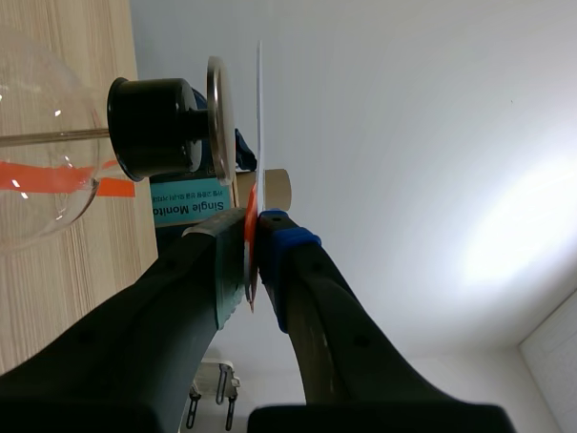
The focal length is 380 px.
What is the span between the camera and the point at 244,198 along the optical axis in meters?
0.64

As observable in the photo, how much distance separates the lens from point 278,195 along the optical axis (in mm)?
662

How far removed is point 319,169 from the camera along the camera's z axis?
117.1cm

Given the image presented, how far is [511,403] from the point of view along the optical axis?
209.1cm

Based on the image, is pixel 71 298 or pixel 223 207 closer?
pixel 71 298

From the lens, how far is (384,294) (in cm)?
172.2

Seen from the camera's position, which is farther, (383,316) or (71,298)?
(383,316)

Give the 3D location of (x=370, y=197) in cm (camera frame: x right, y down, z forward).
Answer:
(28.0, -6.4, 127.3)

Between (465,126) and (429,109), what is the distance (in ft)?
0.46

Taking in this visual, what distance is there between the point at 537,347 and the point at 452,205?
4.544 feet

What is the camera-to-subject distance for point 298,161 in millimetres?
1142

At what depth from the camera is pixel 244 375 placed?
2255 millimetres

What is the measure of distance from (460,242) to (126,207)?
136.5 cm

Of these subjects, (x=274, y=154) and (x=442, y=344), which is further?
(x=442, y=344)

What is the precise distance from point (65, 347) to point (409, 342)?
2.29 metres

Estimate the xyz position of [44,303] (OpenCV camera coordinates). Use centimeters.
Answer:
(-18.2, 6.5, 27.6)

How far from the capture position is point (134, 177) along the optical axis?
14.0 cm
